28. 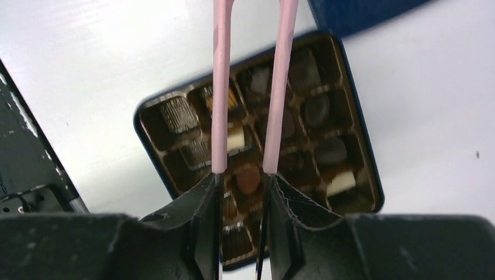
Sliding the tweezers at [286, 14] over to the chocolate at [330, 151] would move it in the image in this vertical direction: down.
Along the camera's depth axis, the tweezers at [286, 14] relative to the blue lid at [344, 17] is closer.
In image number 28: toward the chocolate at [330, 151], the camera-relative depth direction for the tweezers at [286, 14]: farther
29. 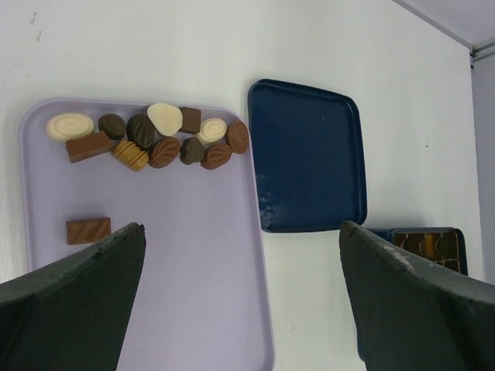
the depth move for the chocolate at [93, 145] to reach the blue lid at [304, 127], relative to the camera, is farther
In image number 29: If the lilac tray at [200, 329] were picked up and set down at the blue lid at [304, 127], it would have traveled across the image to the right.
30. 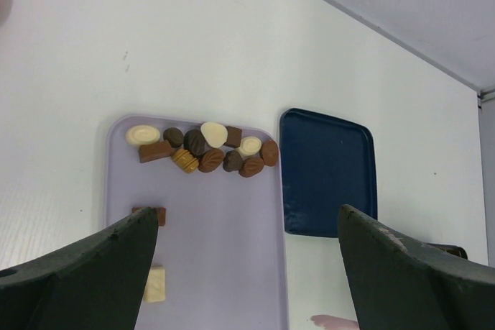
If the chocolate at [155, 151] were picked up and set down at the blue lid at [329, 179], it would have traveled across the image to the right.
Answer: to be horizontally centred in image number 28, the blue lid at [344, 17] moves left.
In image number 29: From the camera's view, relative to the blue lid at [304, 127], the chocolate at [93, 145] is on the left.
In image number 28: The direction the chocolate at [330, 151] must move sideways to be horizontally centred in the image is left.
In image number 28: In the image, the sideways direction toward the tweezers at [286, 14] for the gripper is right.
